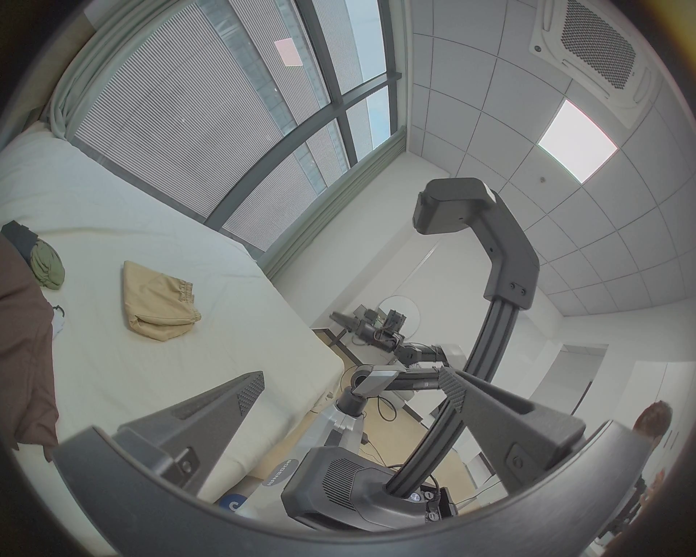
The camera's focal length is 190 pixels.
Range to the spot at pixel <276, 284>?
It's about 2371 millimeters away.
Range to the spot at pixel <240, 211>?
It's about 1525 millimeters away.
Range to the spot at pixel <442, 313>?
It's about 2606 millimeters away.
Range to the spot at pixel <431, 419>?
It's about 2335 millimeters away.
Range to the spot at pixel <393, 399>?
It's about 2215 millimeters away.
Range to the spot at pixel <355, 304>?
It's about 2854 millimeters away.
